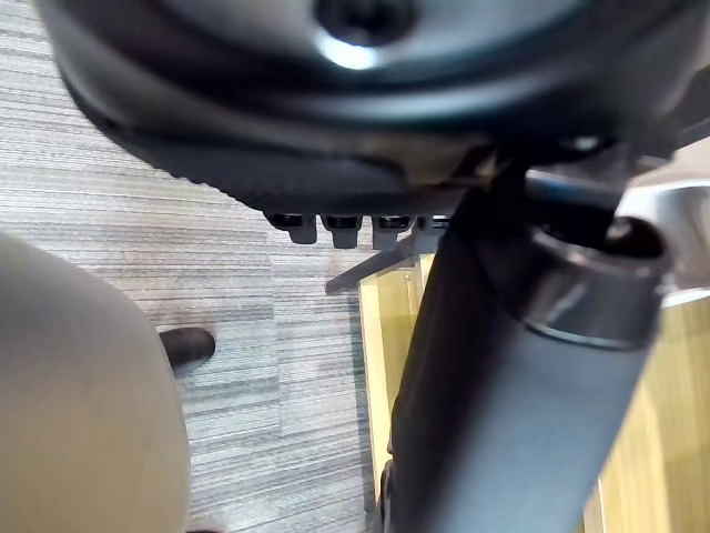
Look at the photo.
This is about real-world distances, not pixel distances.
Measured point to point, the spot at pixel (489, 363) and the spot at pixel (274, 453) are 23 inches apart.
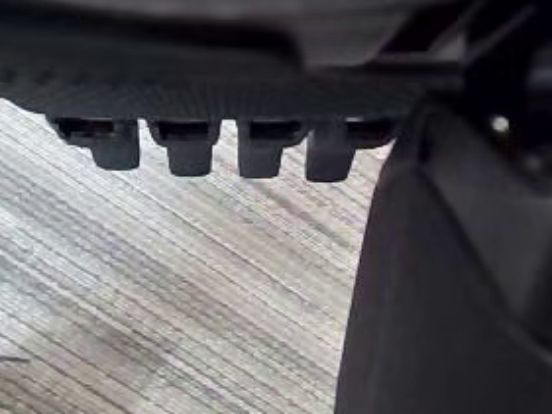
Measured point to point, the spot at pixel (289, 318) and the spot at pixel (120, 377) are 6 inches apart.
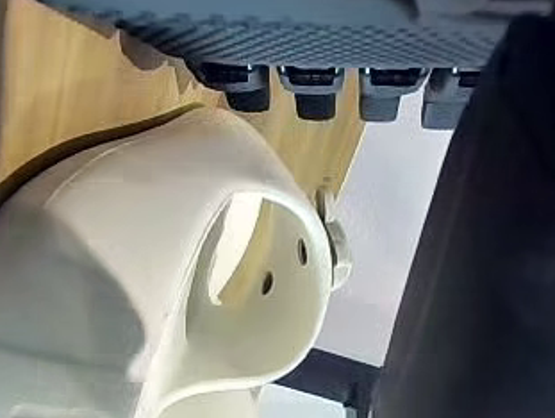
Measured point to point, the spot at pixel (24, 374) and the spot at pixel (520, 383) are 3 inches apart.
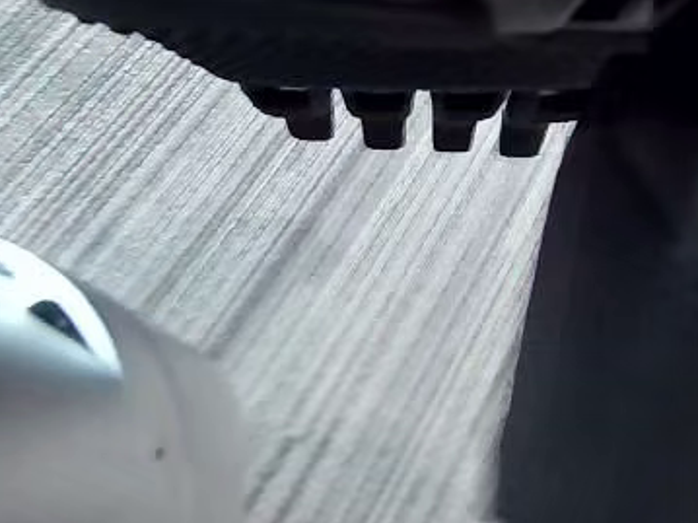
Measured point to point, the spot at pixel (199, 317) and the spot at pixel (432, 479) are 10 inches apart.
